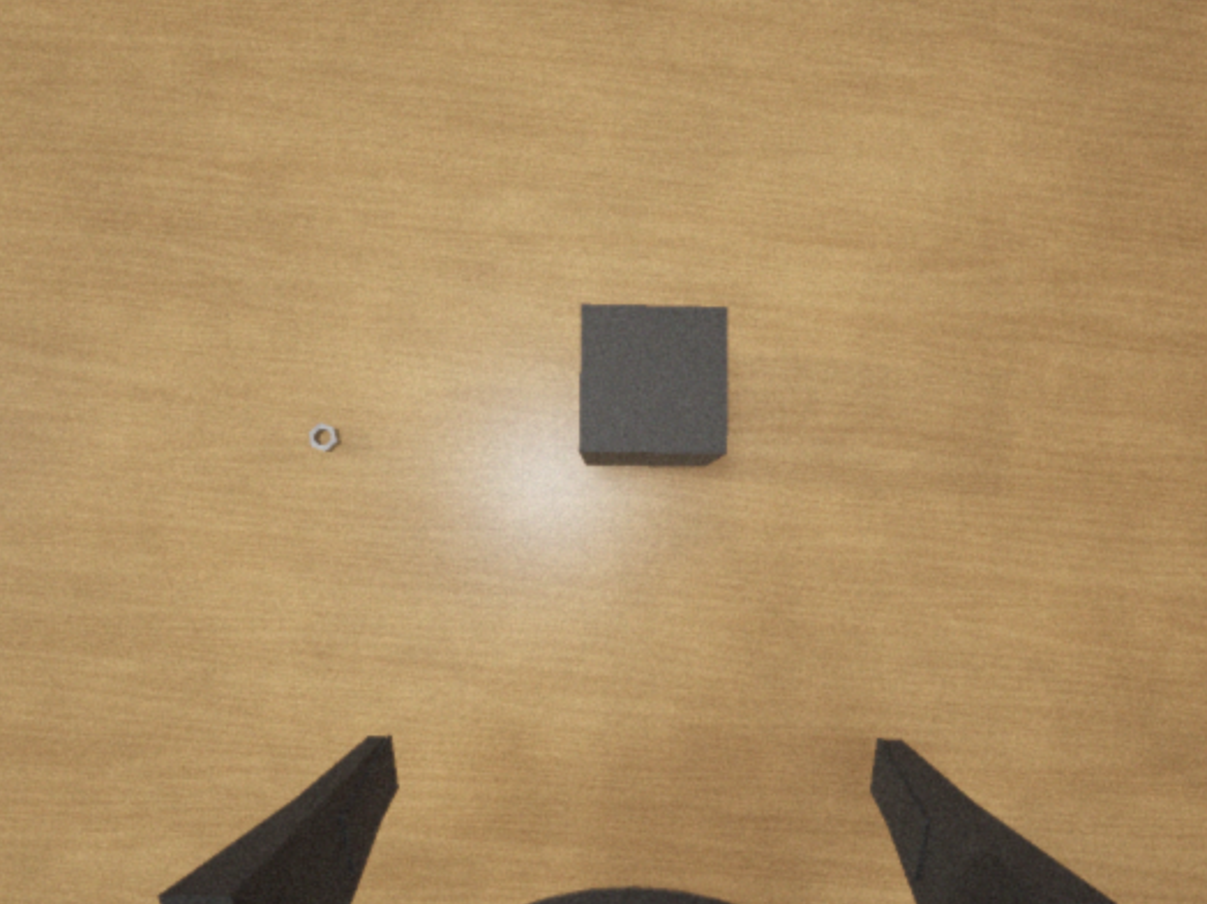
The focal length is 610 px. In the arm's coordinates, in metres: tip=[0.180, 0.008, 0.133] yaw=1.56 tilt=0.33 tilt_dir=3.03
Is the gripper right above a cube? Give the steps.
Cube: pixel (654, 383)
Spot straight below the gripper: (624, 657)
Offset right in the picture ≈ 0.009 m
Offset up in the picture ≈ 0.099 m
Picture right, in the arm's axes = (cos(yaw), sin(yaw)) = (cos(1.56), sin(1.56)) = (0.011, 1.000)
Picture up, in the arm's axes = (-sin(yaw), cos(yaw)) = (-1.000, 0.011)
Move = offset right × picture right + offset up × picture up = 0.009 × (0.011, 1.000) + 0.099 × (-1.000, 0.011) = (-0.099, 0.010) m
New position = tip + move = (0.180, 0.008) + (-0.099, 0.010) = (0.081, 0.018) m
Length of the move = √((-0.099)² + 0.010²) = 0.100 m
Lined up (within 0.02 m)? 0.100 ≥ 0.02, so no
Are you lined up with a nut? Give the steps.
Nut: pixel (317, 437)
Spot straight below the gripper: (624, 657)
Offset right in the picture ≈ -0.121 m
Offset up in the picture ≈ 0.088 m
Picture right, in the arm's axes = (cos(yaw), sin(yaw)) = (cos(1.56), sin(1.56)) = (0.011, 1.000)
Picture up, in the arm's axes = (-sin(yaw), cos(yaw)) = (-1.000, 0.011)
Move = offset right × picture right + offset up × picture up = -0.121 × (0.011, 1.000) + 0.088 × (-1.000, 0.011) = (-0.089, -0.120) m
New position = tip + move = (0.180, 0.008) + (-0.089, -0.120) = (0.091, -0.112) m
Length of the move = √((-0.089)² + (-0.120)²) = 0.149 m
Lined up (within 0.02 m)? 0.149 ≥ 0.02, so no
